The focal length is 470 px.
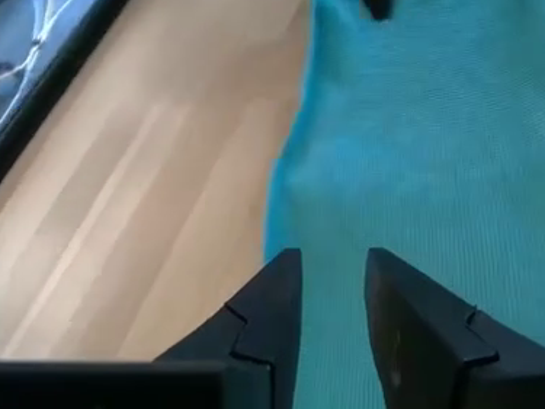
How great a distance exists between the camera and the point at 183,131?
1.025 feet

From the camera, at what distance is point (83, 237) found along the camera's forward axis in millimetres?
309

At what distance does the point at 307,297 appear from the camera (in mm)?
199

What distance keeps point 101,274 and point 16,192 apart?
0.164m

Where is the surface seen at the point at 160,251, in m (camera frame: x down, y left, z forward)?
(0.026, 0.062, 0.265)

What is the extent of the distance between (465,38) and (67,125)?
0.327 m

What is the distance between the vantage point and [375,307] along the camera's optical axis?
0.305 ft

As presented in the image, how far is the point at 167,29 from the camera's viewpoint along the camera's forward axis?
1.326ft

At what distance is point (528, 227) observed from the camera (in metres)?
0.166

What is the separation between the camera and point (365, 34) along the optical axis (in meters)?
0.264

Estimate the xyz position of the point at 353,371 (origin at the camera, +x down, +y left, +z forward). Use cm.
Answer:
(6.2, -3.0, 17.4)

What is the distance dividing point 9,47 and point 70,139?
11.233ft

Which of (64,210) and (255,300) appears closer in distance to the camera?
(255,300)

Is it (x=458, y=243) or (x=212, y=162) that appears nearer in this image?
(x=458, y=243)

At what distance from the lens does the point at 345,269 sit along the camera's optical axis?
0.197 meters

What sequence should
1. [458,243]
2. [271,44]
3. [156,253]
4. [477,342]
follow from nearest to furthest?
1. [477,342]
2. [458,243]
3. [156,253]
4. [271,44]

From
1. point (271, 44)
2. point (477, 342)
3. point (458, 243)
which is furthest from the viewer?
point (271, 44)

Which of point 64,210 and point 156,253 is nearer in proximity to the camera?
point 156,253

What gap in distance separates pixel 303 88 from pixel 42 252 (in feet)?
0.683

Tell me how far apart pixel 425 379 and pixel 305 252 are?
143 mm

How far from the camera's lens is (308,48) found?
274 mm

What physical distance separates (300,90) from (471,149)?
11.2 cm

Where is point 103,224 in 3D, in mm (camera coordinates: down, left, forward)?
(13, 107, 306)
